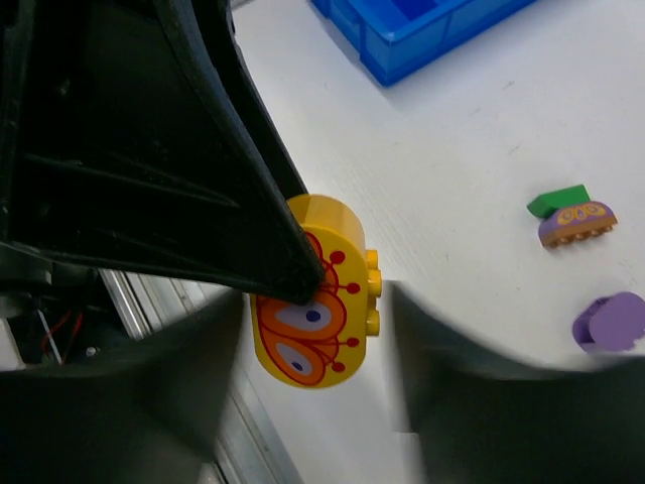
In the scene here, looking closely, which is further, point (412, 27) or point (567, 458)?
point (412, 27)

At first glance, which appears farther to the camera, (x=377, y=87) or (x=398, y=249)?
(x=377, y=87)

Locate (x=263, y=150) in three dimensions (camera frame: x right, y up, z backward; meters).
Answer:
(-0.024, 0.031, -0.141)

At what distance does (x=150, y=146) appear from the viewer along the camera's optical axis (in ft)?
0.322

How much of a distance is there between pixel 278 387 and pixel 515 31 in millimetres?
511

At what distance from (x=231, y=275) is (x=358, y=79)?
0.431m

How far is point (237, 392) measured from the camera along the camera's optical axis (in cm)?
38.8

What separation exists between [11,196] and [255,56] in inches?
18.69

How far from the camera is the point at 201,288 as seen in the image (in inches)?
16.64

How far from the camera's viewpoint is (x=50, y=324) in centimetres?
40.4

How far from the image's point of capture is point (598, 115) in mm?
457

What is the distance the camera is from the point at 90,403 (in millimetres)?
66

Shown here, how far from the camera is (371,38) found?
43.6 cm

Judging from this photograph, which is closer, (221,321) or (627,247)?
(221,321)

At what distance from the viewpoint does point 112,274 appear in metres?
0.423

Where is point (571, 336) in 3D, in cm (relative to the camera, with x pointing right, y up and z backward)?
(23.7, -9.6, -38.7)

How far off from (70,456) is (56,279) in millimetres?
375

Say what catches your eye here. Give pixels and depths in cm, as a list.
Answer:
- blue bin [423,30]: 42.4 cm
